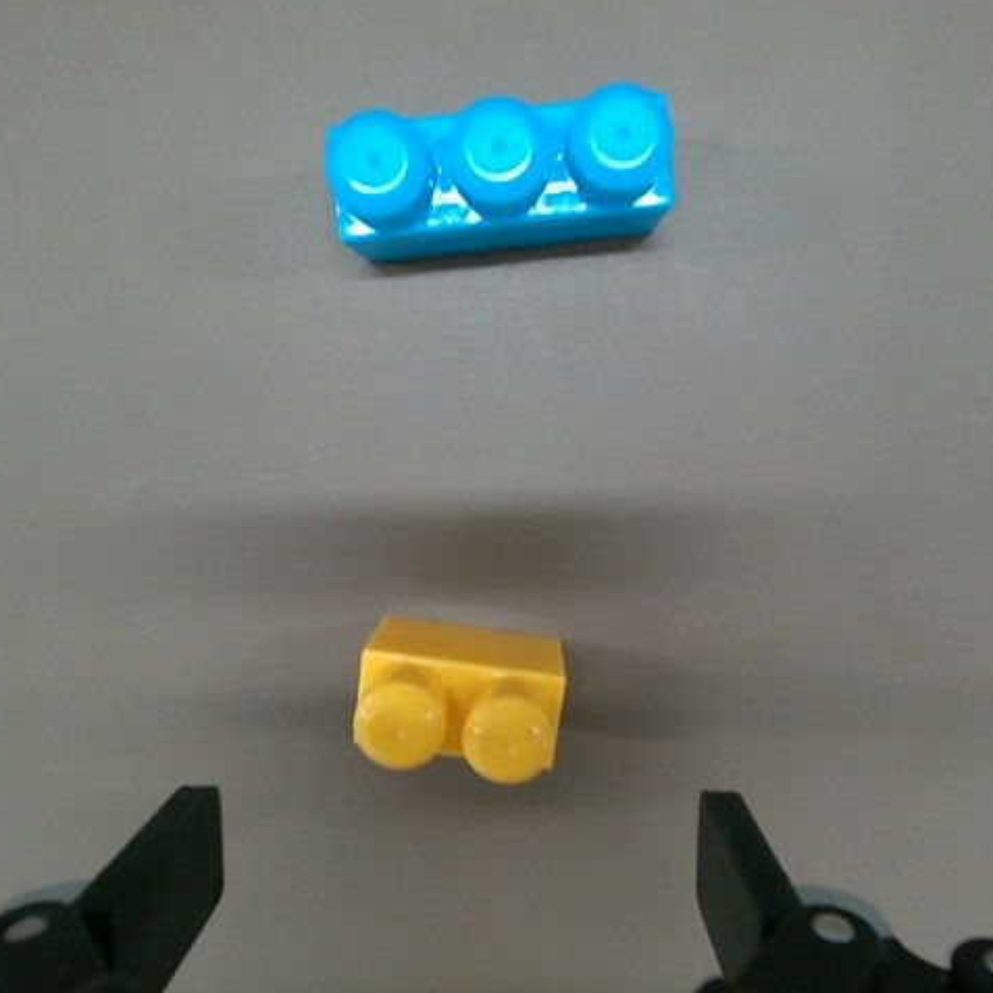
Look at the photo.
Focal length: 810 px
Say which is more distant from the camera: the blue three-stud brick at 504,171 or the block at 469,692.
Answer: the block
